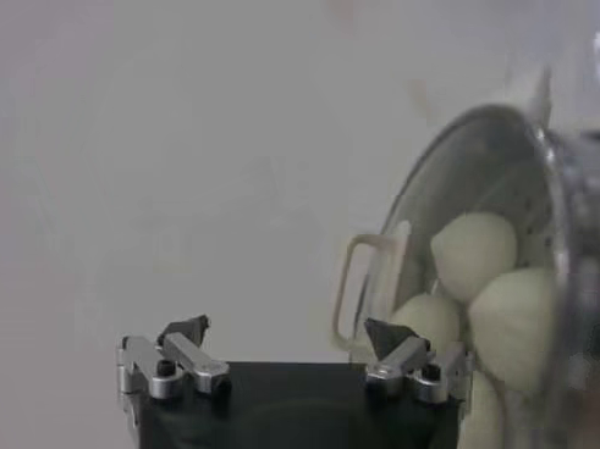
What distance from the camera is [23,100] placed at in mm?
590

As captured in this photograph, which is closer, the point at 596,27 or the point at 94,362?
the point at 94,362

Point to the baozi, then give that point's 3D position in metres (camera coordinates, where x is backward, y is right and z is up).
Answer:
(475, 251), at (-0.334, 0.141, -0.022)

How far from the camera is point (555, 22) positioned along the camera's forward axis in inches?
28.18

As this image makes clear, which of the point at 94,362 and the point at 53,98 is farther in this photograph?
the point at 53,98

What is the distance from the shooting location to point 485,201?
362 mm

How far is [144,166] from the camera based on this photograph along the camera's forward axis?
23.54 inches

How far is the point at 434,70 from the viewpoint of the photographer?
690mm

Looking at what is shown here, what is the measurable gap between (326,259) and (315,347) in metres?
0.127

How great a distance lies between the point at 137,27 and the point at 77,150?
22.8 cm

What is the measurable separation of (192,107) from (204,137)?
5.2 centimetres

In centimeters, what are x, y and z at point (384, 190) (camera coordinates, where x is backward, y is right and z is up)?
(-63.2, 12.9, 5.2)

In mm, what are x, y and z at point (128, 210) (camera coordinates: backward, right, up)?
(-583, -256, 21)

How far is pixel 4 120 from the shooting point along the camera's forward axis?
0.581m

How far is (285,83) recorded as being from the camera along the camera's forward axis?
65.0 cm

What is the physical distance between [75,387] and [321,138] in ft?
1.668

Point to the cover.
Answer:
(453, 159)

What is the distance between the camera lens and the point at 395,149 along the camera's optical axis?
0.649 m
